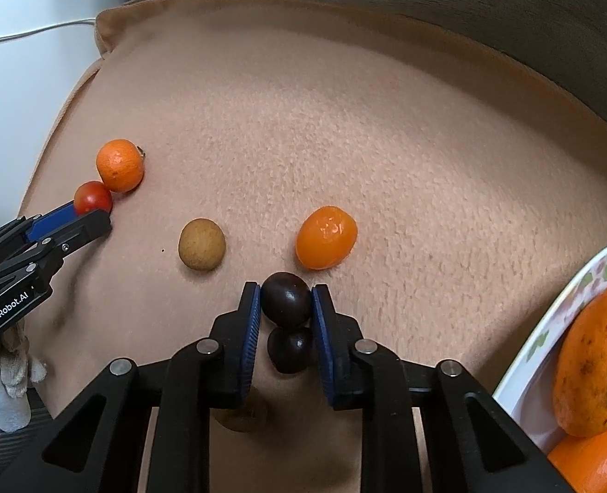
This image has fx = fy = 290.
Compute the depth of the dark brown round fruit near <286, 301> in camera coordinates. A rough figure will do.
Looks like 115 millimetres.
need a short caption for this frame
Robot grippers among small fruits
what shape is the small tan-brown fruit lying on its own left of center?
It's roundish, slightly oval.
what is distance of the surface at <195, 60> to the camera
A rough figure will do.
169 millimetres, roughly.
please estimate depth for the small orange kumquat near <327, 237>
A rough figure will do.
It's 116 millimetres away.
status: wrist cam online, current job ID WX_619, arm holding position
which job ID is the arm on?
The current job ID is WX_619.
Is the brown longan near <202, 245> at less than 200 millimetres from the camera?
Yep
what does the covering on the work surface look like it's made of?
It looks like a textured leather or leather-like sheet.
